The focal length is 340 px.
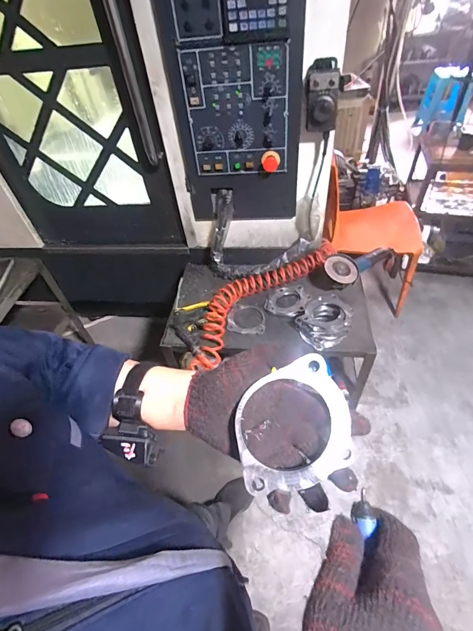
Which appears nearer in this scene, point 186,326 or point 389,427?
point 186,326

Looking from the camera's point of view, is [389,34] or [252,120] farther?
[389,34]

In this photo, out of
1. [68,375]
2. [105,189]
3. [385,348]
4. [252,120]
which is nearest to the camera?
[68,375]

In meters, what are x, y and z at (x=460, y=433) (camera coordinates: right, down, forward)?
(0.976, 0.515, 1.473)

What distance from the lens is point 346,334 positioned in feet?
2.972

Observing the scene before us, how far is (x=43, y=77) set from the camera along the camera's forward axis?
2.885 ft

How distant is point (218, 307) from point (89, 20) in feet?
2.467

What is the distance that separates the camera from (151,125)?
0.956 m

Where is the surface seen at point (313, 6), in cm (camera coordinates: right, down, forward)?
(16.1, -64.2, 70.2)

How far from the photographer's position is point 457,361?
1.631 m

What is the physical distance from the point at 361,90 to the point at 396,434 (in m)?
2.234

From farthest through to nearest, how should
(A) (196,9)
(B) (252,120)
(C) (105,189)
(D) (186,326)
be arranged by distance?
(C) (105,189)
(D) (186,326)
(B) (252,120)
(A) (196,9)

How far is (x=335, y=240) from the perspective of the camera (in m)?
1.544

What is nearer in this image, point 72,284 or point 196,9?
point 196,9

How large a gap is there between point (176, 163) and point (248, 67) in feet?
1.099

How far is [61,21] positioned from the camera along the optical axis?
76.6 centimetres

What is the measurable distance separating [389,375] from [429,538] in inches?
27.49

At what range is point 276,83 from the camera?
803mm

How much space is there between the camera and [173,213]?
3.810 feet

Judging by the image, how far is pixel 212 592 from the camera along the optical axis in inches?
12.20

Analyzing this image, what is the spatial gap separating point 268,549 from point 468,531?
70.5 cm

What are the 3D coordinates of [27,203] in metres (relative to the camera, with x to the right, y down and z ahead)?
(-0.739, -0.394, 1.192)

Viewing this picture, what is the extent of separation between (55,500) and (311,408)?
234 millimetres
